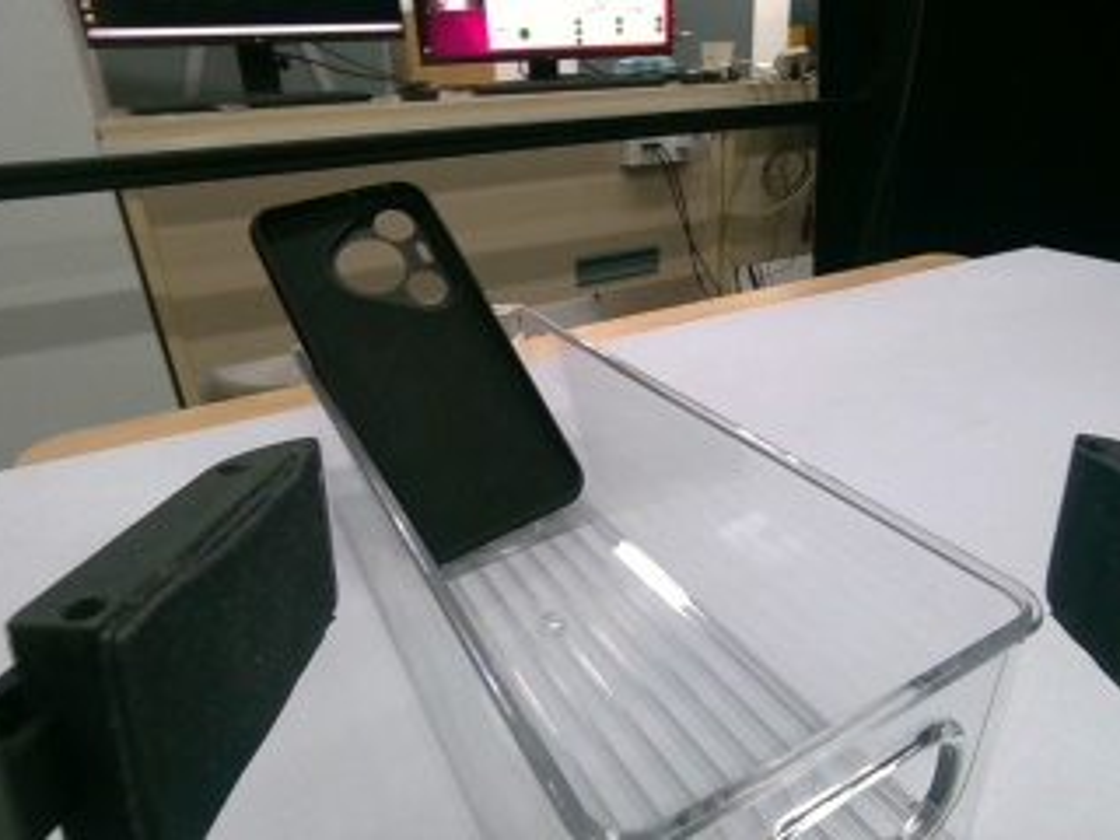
From this vantage point, how far off is the phone case at (418, 365), in centimeters? No need to be exact. Say it as you would aloud. Answer: Thirty-one centimetres
What's the phone case at (418, 365)'s width, in centimeters? No need to be exact. Say it as you would aloud. Answer: Eight centimetres
